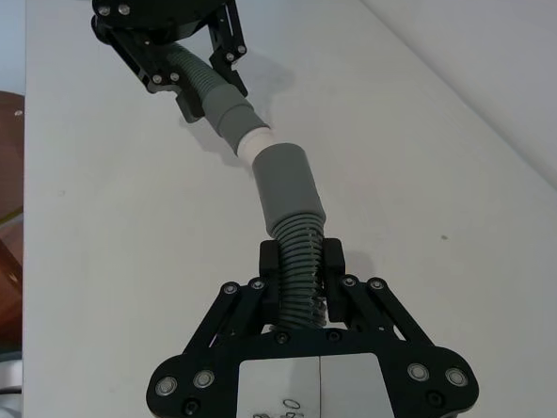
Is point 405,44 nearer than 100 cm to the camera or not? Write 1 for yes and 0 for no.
1
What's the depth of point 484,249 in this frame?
36.5 cm
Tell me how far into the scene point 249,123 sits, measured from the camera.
21.1 cm
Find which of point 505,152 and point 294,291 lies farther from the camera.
Point 505,152
